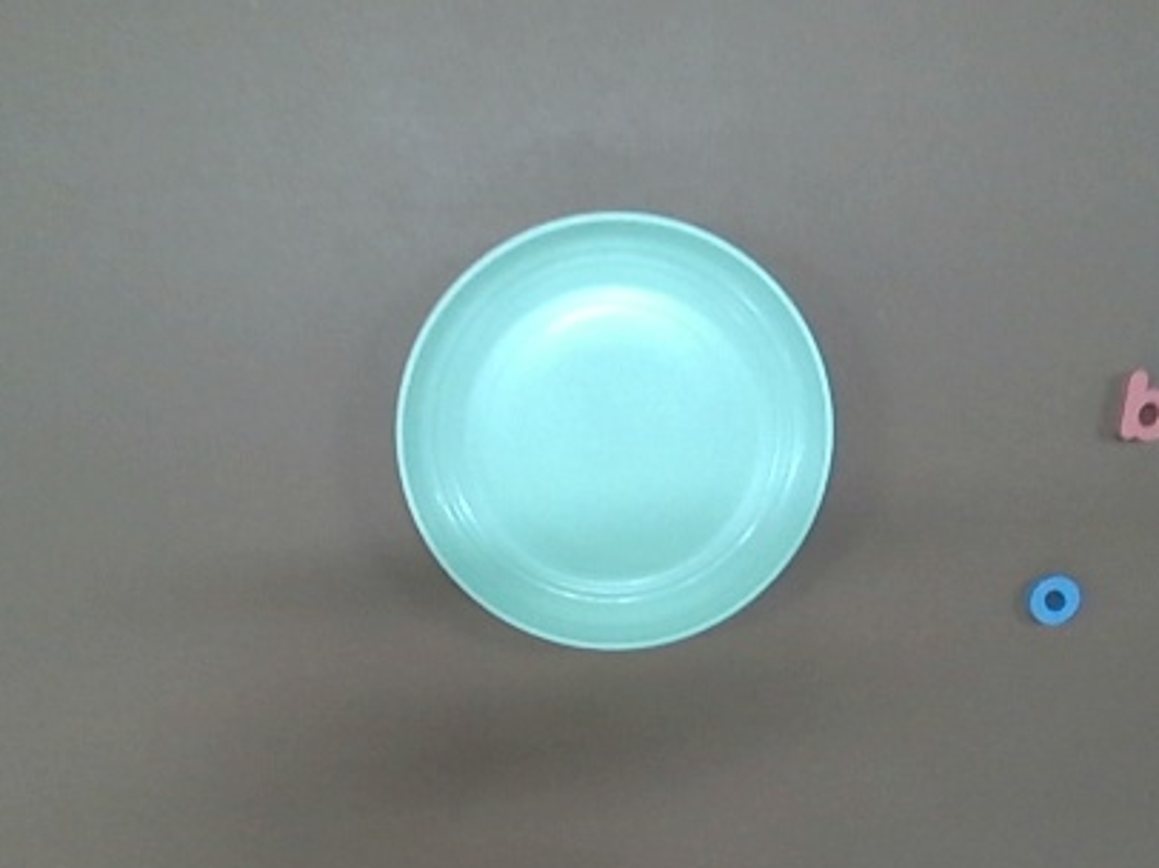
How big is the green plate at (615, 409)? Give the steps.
Physical span: about 19.6 cm
Opposite edges: (398, 431), (832, 431)
Span in pixels = 832 - 398 = 434 px
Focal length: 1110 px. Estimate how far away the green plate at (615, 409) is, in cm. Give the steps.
Distance from the camera = focal length * physical span / span in pixels = 1110 * 19.6 / 434 = 50.1 cm
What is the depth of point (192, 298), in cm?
50.4
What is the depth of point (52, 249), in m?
0.497
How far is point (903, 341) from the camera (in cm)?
52.1
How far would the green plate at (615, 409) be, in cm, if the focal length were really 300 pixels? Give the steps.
Distance from the camera = focal length * physical span / span in pixels = 300 * 19.6 / 434 = 13.5 cm
